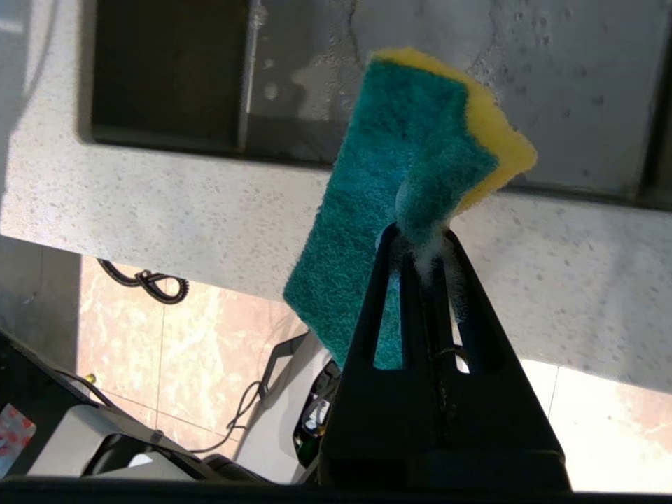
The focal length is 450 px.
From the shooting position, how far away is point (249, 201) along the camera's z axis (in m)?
0.345

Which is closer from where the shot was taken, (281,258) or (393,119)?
(393,119)

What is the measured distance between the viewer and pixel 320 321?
14.7cm

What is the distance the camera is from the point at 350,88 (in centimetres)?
51.6

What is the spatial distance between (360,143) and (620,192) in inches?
15.42

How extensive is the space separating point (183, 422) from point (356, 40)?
4.449ft

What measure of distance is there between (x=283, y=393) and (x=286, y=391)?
0.011 metres

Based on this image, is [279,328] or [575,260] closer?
[575,260]

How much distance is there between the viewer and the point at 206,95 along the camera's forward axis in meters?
0.523

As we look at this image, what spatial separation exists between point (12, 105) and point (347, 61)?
33.0 cm

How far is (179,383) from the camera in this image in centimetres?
148.9

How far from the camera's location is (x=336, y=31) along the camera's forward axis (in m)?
0.514

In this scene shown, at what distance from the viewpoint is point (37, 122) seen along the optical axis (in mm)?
436

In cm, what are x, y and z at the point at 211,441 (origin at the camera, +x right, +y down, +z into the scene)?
(-38.1, 58.8, 143.9)

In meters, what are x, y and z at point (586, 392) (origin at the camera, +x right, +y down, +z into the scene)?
(0.579, 0.324, 0.991)

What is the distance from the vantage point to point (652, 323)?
23.9 centimetres

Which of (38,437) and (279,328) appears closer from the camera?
(38,437)

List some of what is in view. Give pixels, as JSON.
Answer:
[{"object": "sponge", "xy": [409, 161]}]
